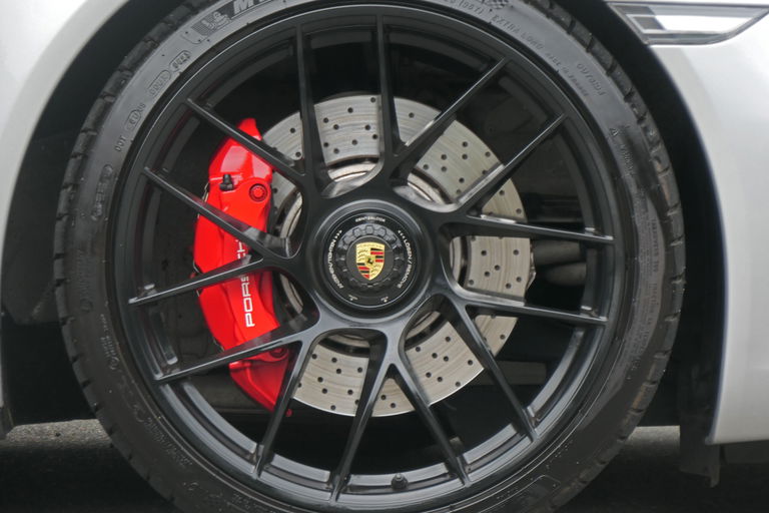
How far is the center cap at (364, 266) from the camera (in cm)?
773.5
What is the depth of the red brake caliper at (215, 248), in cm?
783.0
